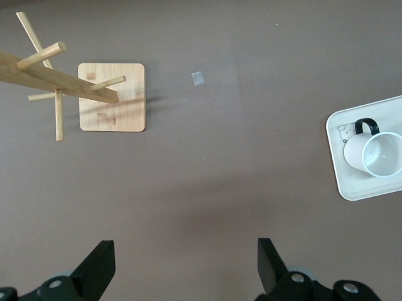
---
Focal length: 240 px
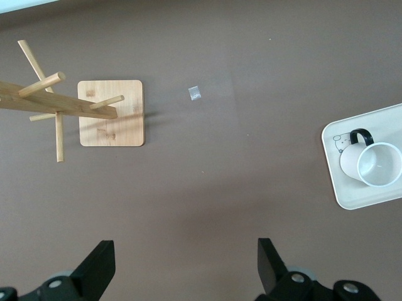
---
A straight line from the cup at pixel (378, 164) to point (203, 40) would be 19.7 inches long.
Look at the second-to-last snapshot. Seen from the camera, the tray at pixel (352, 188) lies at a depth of 22.8 inches.
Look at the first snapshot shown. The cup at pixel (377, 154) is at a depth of 22.4 inches.
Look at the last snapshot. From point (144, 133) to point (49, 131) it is 9.7 inches.
